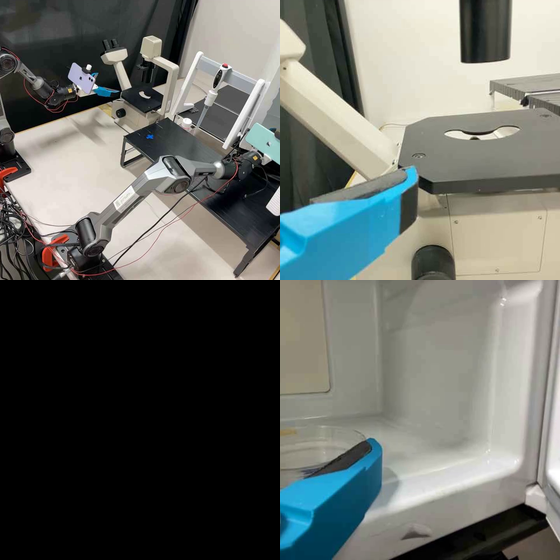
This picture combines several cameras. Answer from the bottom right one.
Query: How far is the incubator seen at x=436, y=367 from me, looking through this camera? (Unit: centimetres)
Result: 29.7
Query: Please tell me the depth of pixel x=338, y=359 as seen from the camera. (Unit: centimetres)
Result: 37.4
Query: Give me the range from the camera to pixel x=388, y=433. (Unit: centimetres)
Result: 30.1
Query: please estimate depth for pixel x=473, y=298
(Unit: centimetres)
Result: 23.8
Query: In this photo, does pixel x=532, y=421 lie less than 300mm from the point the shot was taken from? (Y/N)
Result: Y
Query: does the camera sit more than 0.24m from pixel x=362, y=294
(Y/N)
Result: Y
